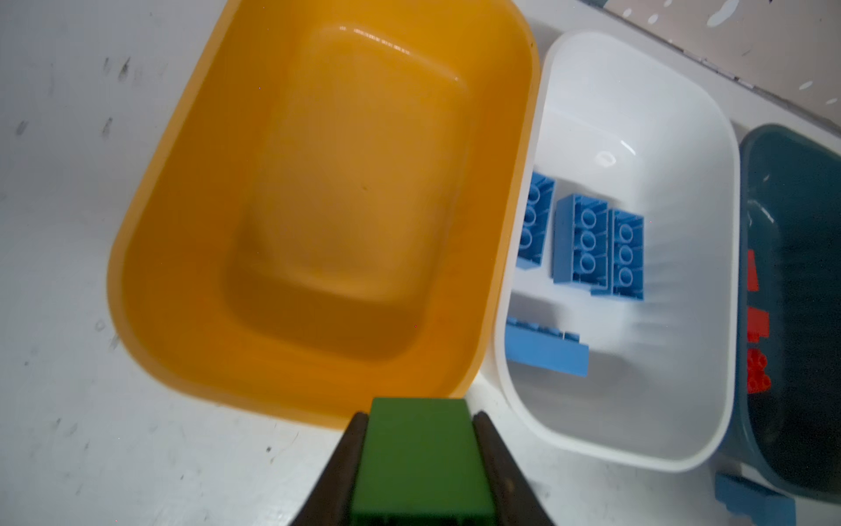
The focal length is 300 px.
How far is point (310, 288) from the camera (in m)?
0.190
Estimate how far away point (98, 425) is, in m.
0.158
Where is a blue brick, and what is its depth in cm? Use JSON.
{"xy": [530, 256], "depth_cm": 21.0}
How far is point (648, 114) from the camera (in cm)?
23.8
